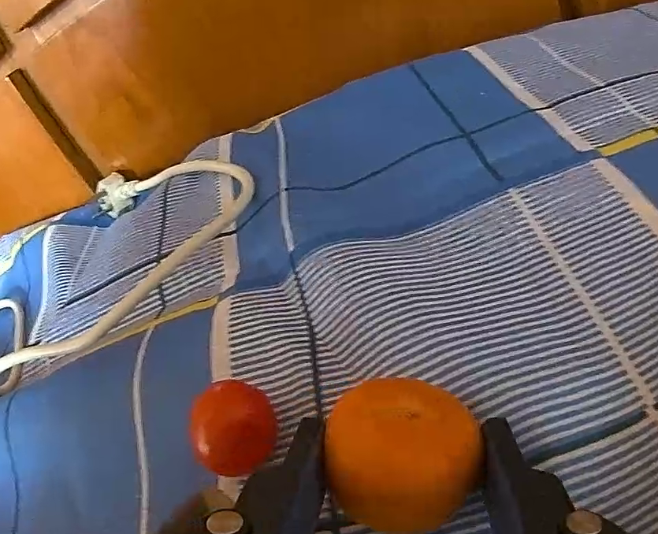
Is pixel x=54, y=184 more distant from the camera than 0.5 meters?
No.
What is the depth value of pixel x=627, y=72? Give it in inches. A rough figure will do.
8 inches.
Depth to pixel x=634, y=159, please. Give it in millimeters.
166 millimeters.
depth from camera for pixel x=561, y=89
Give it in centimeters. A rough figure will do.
22 centimeters.
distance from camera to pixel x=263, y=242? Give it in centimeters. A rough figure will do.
22 centimeters.
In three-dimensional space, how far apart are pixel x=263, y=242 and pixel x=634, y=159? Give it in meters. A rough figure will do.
0.17 meters.
